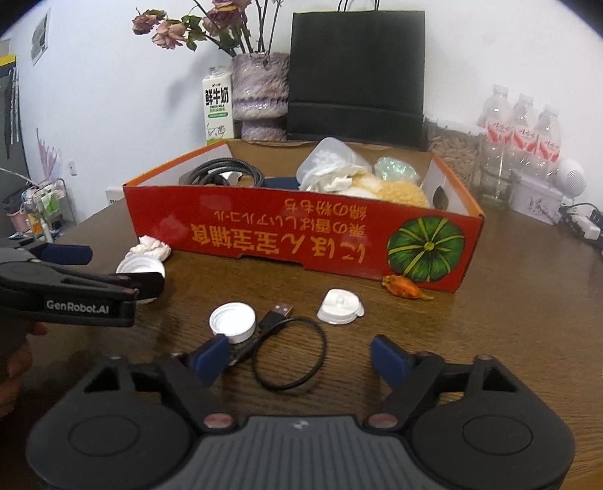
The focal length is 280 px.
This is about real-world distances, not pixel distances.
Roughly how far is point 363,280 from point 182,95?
0.792 m

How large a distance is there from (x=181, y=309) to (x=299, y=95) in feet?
1.491

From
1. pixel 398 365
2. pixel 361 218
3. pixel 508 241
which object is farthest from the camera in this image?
pixel 508 241

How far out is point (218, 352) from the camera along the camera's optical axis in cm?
11.8

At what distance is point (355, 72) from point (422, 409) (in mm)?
513

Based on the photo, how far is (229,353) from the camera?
5.01 inches

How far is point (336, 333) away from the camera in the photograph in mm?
180

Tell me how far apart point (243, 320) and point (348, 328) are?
2.71 inches

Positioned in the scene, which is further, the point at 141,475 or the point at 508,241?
the point at 508,241

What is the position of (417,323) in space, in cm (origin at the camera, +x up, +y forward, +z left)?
(-3.6, 18.5, -8.2)

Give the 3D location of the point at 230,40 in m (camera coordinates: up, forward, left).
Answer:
(0.479, 0.416, 0.149)

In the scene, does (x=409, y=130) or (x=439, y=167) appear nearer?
(x=439, y=167)

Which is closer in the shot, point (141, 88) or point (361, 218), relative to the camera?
point (361, 218)

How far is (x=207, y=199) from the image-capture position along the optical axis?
8.48 inches

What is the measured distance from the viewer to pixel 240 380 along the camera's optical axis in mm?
150

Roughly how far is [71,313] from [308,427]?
11.6 cm

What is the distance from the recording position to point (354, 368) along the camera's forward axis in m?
0.157

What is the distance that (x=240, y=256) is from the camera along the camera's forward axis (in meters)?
0.250

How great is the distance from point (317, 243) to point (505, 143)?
18.02 inches

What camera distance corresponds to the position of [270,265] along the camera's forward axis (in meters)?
0.242

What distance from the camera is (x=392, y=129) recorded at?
1.397 ft

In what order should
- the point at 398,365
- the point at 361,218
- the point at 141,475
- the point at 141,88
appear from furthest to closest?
the point at 141,88
the point at 361,218
the point at 398,365
the point at 141,475

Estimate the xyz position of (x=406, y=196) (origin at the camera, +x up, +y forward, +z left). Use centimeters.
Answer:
(7.5, 25.7, -10.3)
